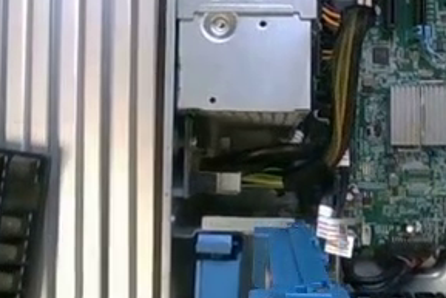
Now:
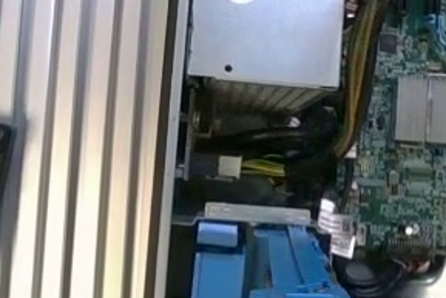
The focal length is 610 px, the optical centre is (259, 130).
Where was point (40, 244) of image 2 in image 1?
[80, 258]
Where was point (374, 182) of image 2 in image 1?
[375, 186]
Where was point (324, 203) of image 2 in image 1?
[322, 208]
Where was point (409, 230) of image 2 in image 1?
[411, 228]
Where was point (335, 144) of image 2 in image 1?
[326, 155]
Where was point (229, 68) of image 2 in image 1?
[213, 100]
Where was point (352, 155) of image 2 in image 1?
[346, 163]
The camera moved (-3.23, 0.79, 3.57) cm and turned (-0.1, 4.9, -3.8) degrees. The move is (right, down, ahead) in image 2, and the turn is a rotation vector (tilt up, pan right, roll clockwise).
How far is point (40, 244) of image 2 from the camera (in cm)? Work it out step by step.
Match in image 1: (80, 258)
Lens distortion: small
Without the rotation = (80, 258) rotated by (0.1, -4.9, 3.8) degrees = (13, 246)
Disparity in x = 13 - 40 = -27 px
Pixels from centre = 13 - 259 = -246 px
Depth = (focal length × move right - pixels from centre × move ahead) / disparity = (610 × (-3.23) - (-246) × 3.57) / (-27) = (-1970.3 - (-878.22)) / (-27) = -1092.08 / (-27) = 40.4 cm
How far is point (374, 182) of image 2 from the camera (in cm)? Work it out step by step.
Match in image 1: (375, 186)
Lens distortion: small
Without the rotation = (375, 186) rotated by (0.1, -4.9, 3.8) degrees = (318, 190)
Disparity in x = 318 - 374 = -56 px
Pixels from centre = 318 - 259 = 59 px
Depth = (focal length × move right - pixels from centre × move ahead) / disparity = (610 × (-3.23) - 59 × 3.57) / (-56) = (-1970.3 - 210.63) / (-56) = -2180.93 / (-56) = 38.9 cm
